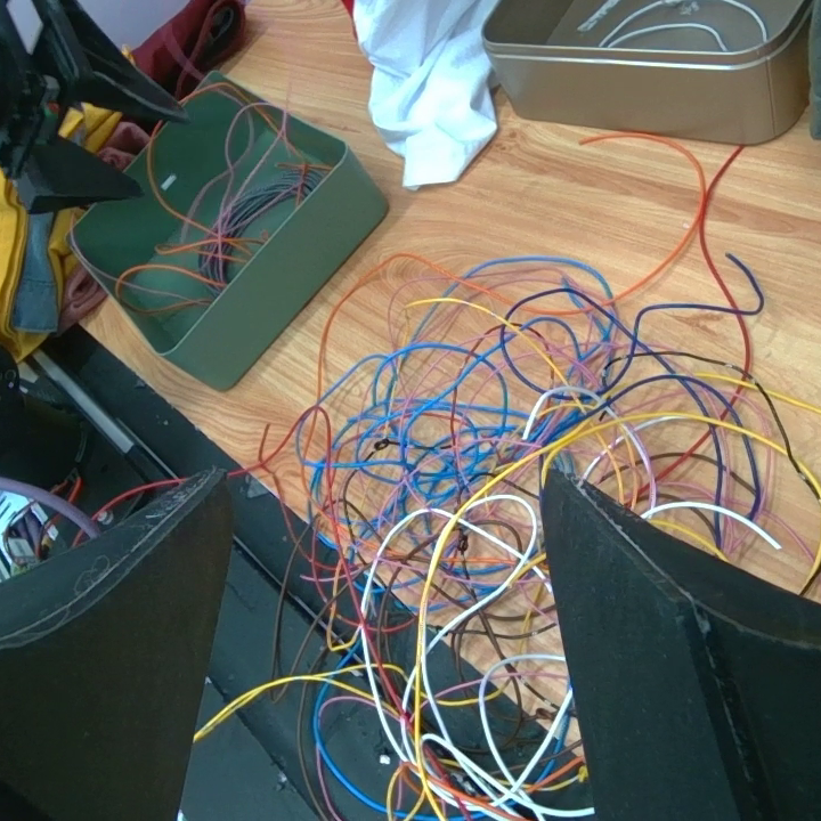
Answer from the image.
* **Euclidean distance to the green tray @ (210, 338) from fingertips:** 348mm
